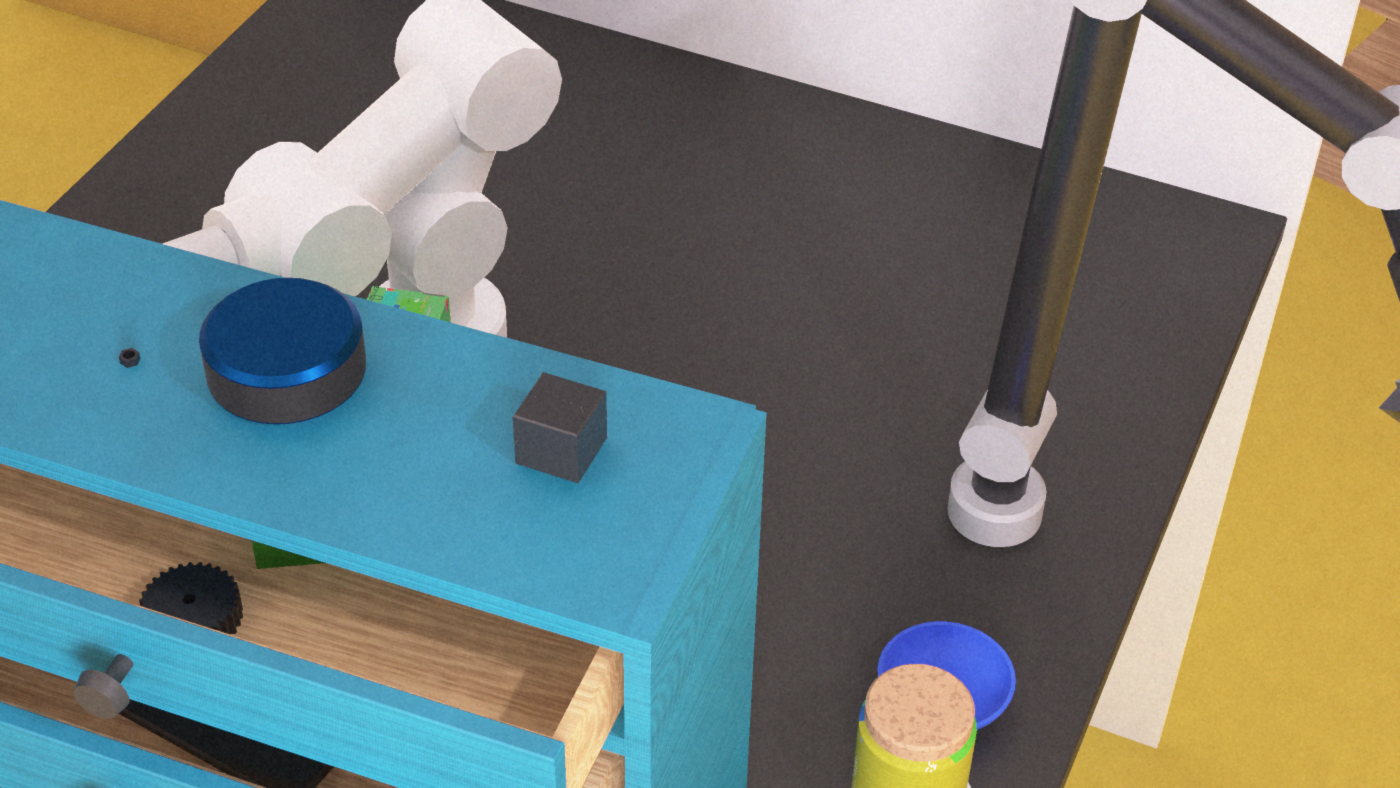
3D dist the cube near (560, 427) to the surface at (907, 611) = 0.6 metres
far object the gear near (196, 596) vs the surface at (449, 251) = the surface at (449, 251)
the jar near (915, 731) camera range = 1.4 metres
